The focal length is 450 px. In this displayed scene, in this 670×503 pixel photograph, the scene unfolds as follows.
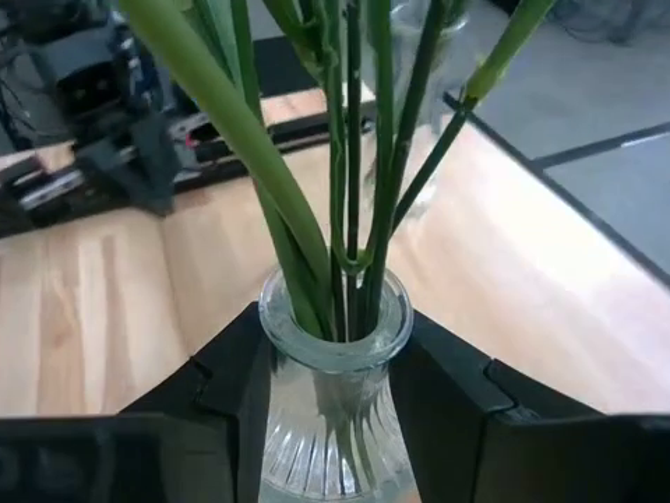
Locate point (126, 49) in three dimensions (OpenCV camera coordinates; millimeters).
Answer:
(-170, -165, 352)

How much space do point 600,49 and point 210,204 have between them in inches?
117.45

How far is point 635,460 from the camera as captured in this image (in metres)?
0.04

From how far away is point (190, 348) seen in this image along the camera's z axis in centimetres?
44.0

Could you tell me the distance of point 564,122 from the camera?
2.23m

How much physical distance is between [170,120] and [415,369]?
0.36 m

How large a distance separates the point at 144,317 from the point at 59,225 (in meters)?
0.20

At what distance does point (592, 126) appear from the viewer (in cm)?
220.8

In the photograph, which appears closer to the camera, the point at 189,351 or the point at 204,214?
the point at 189,351

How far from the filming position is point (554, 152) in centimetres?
206.7

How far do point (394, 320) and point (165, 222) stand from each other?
1.689 ft

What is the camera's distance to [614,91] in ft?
7.96

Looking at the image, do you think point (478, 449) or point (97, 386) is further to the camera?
point (97, 386)

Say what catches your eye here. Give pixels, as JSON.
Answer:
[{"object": "flowers", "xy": [339, 168]}, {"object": "ribbed glass vase", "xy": [332, 421]}]

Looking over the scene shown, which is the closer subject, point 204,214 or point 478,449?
point 478,449

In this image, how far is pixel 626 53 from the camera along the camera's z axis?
106.98 inches

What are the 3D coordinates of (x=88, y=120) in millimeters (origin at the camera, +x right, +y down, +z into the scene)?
(-192, -102, 334)

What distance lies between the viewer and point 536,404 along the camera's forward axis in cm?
6.5
